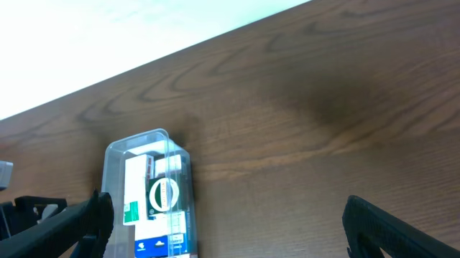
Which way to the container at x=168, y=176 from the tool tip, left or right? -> Left
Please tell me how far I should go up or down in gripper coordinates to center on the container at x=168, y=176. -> 7.0 in down
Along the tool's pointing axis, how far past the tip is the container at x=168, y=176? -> 10.4 in
